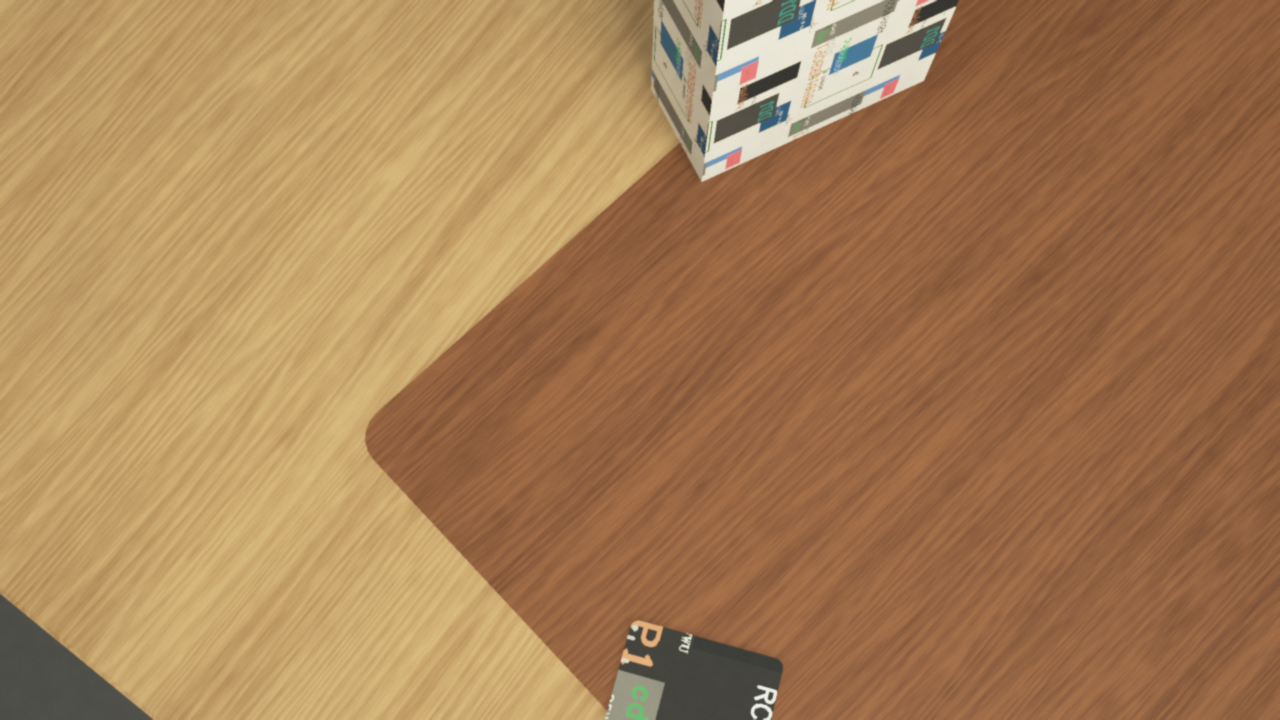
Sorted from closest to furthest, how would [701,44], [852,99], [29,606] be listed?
[701,44] → [29,606] → [852,99]

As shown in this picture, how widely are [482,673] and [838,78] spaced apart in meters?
0.242

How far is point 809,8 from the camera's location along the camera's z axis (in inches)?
16.48

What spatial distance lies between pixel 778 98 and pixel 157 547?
267 mm

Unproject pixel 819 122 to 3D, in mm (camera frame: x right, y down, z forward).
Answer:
(68, -90, 512)

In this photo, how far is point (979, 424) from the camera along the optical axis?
19.14 inches

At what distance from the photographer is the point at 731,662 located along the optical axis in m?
0.461

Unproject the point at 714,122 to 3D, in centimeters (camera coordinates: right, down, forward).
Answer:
(2.6, -8.2, 46.5)

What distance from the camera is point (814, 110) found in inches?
19.62

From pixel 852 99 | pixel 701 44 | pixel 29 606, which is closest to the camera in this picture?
pixel 701 44

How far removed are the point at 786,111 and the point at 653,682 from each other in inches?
8.12

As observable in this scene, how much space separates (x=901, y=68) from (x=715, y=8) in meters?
0.125

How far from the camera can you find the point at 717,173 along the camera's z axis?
0.511 m

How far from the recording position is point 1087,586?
1.543 ft

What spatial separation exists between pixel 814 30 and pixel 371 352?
0.636 ft

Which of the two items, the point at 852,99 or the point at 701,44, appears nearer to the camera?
the point at 701,44

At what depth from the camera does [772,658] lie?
46.1 cm

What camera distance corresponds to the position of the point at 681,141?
512mm

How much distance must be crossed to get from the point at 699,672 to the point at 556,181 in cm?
18.9

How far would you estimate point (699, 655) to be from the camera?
462 mm

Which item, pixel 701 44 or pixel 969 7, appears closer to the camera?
pixel 701 44

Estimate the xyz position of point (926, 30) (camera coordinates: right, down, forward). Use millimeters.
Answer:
(101, -117, 479)
